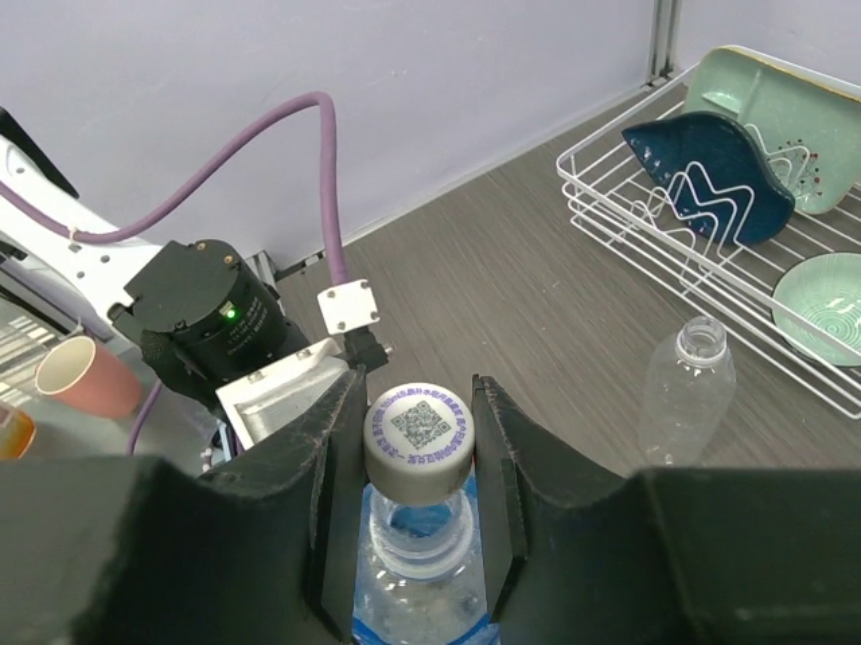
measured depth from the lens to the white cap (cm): 12.6
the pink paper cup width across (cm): 8.3
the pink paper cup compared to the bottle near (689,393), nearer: bottle
